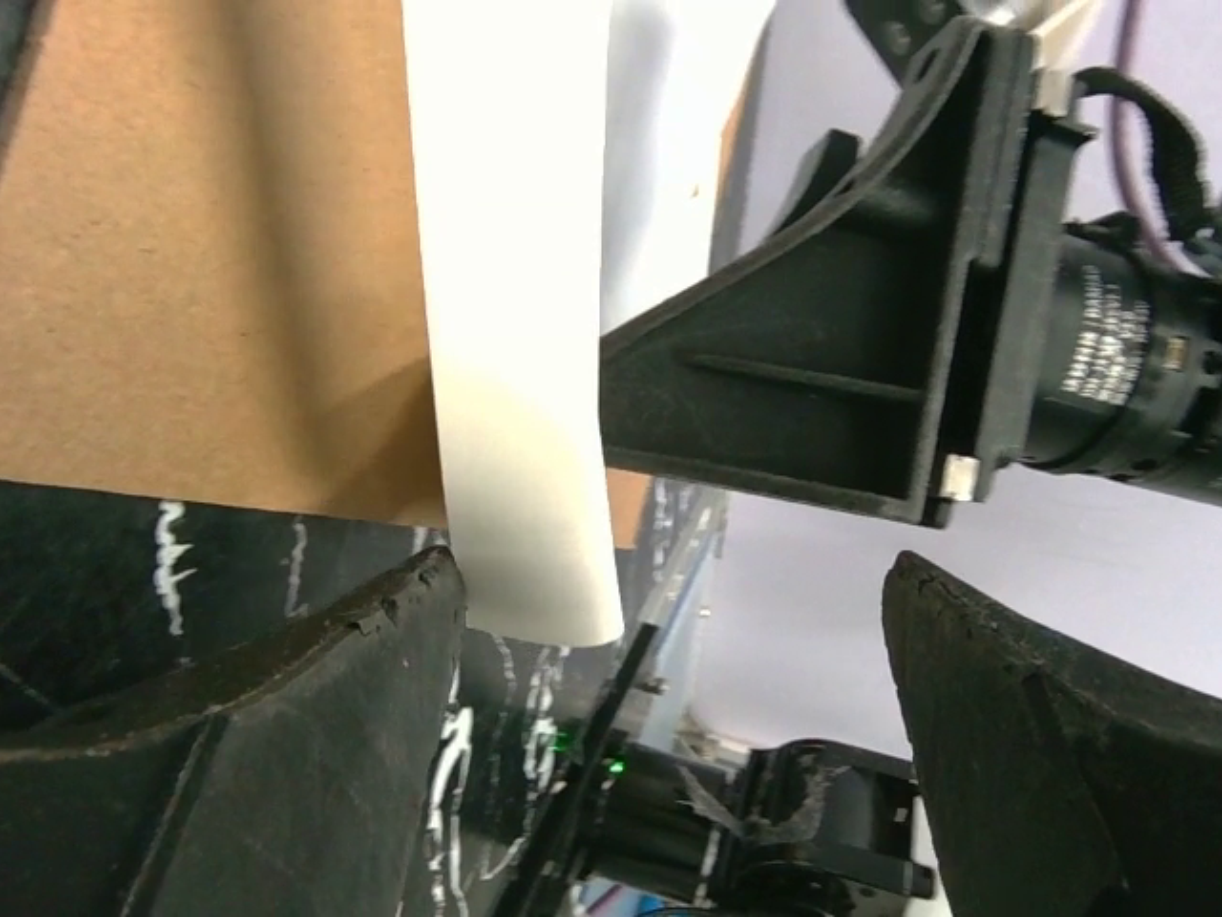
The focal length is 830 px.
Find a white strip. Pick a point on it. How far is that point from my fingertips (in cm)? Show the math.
Where the fingertips would meet: at (671, 565), depth ~ 14.9 cm
White strip: at (505, 67), depth ~ 9.9 cm
Forward = object depth - fingertip depth = 9.9 - 14.9 = -5.0 cm
Right of the fingertips ~ -1.9 cm
Down from the fingertips ~ -6.6 cm
Distance = sqrt(forward**2 + right**2 + down**2) = sqrt((-5.0)**2 + (-1.9)**2 + (-6.6)**2) = 8.5 cm
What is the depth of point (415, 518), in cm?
17.1
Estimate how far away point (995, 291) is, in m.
0.17
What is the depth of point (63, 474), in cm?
9.0
